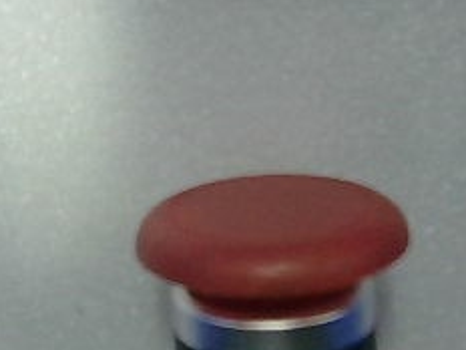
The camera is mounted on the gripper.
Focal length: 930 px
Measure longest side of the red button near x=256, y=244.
I'd put the red button near x=256, y=244 at 3.7 centimeters.
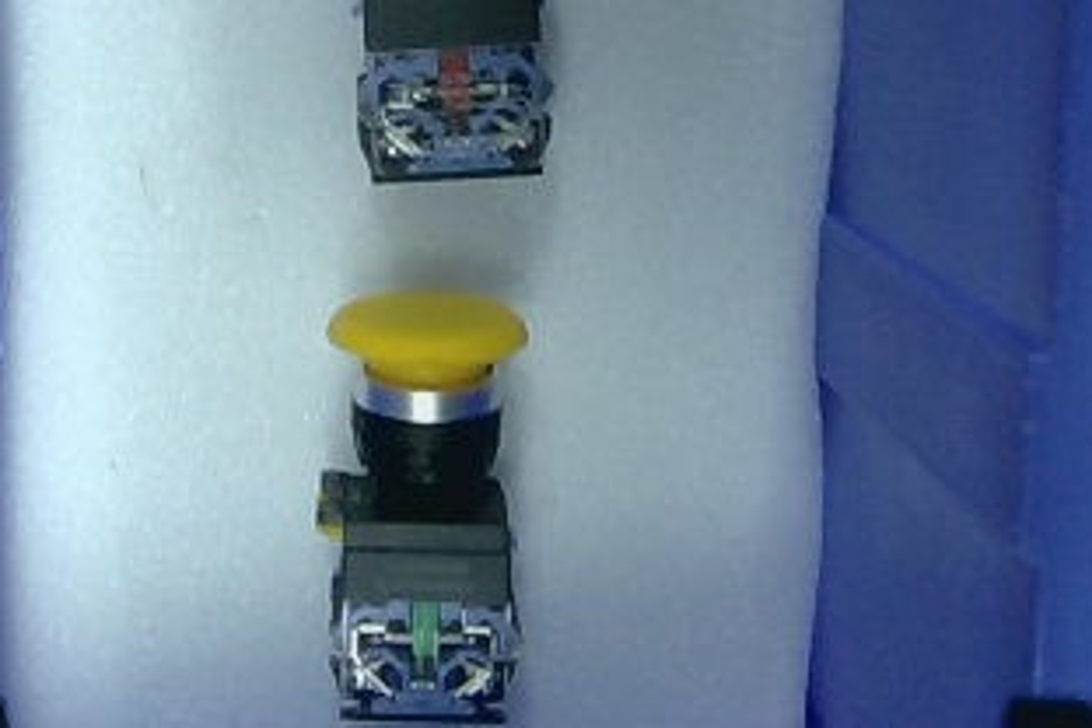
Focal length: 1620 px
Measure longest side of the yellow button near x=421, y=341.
I'd put the yellow button near x=421, y=341 at 3.8 centimeters.
